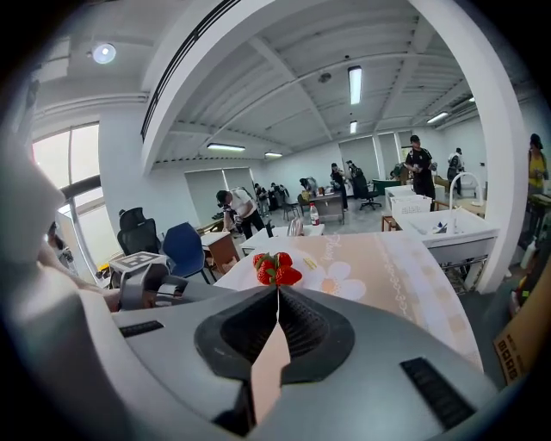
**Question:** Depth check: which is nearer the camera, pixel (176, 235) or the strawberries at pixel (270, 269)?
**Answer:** The strawberries at pixel (270, 269) is closest.

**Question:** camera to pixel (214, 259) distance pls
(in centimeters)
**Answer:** Maybe 164.2cm.

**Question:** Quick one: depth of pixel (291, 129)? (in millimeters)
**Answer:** Depth: 3449mm.

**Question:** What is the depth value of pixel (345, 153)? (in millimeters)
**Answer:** The depth is 4443mm.

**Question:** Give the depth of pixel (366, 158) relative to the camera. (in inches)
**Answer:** Estimated at 165.8in.

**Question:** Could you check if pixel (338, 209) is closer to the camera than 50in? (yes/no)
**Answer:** No.

